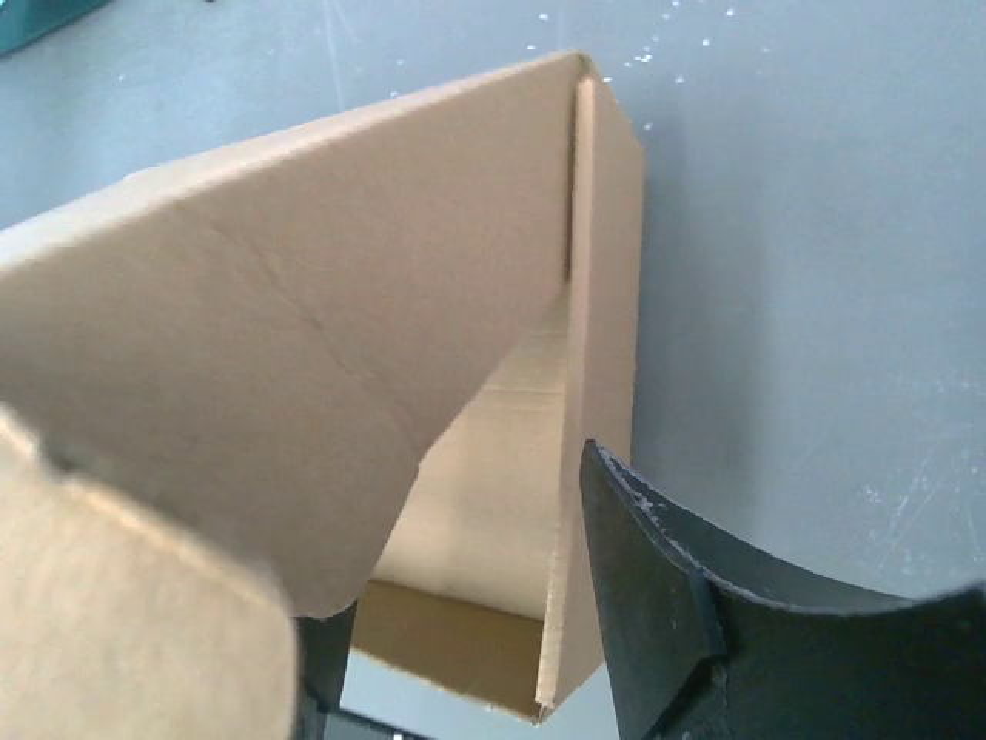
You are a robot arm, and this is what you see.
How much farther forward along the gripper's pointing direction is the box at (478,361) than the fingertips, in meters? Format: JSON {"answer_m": 0.01}
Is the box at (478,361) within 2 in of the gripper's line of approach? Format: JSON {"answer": true}
